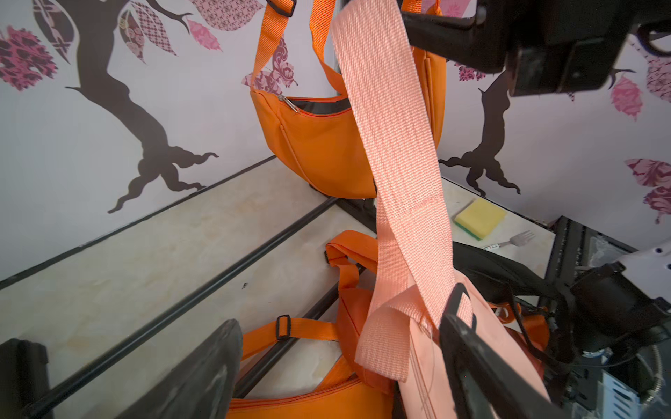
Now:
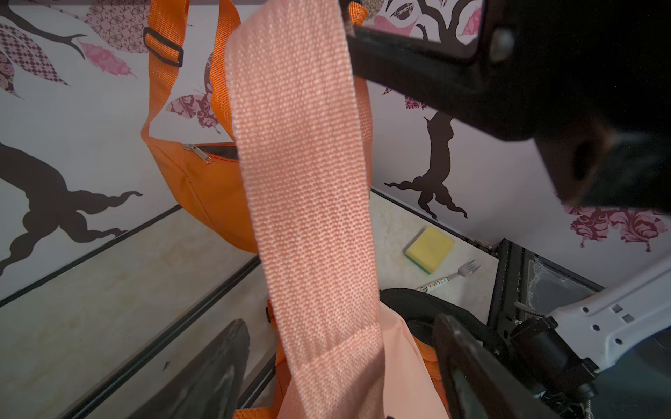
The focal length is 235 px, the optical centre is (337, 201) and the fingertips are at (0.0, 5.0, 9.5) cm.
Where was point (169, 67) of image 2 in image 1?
[281, 18]
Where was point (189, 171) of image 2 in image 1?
[283, 119]
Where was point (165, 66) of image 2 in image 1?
[278, 16]
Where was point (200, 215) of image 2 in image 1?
[290, 158]
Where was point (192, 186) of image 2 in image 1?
[285, 132]
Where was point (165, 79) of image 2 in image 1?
[276, 29]
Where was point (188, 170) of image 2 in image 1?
[282, 118]
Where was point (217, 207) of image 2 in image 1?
[303, 151]
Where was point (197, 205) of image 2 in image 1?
[288, 148]
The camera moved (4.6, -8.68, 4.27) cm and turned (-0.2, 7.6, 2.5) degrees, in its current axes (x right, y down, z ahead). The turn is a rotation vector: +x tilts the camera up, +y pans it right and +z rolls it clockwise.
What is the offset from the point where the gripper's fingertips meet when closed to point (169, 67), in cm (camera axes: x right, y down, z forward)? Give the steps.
Match in image 1: (281, 18)
Lens distortion: small
Without the rotation = (281, 18) rotated by (0.2, -7.6, -2.5) degrees = (238, 12)
Shift in x = 238 − 169 = 69 px
Pixels from centre = 238 − 337 = -99 px
Depth = (focal length × move right − pixels from centre × move ahead) / shift = (235 × 4.6 − (-99) × 4.27) / 69 = (1081 − (-422.73)) / 69 = 1503.73 / 69 = 21.8 cm
Right of the camera ≈ -15.7 cm
Down from the camera ≈ -11.7 cm
From the fingertips = (right, down, depth) − fingertips = (-15.7, -11.7, 21.8) − (0.0, 5.0, 9.5) = (-15.7, -16.7, 12.3) cm
Is that point where the fingertips would close? no
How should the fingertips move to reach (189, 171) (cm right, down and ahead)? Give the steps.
Match in image 1: (283, 119)
Lens distortion: small, but non-square pixels can throw off triangulation
Depth by eye ≈ 27.4 cm
Right of the camera ≈ -17.3 cm
Down from the camera ≈ -3.2 cm
From the fingertips = (right, down, depth) − fingertips = (-17.3, -3.2, 27.4) − (0.0, 5.0, 9.5) = (-17.3, -8.2, 17.9) cm
Is that point where the fingertips would close? no
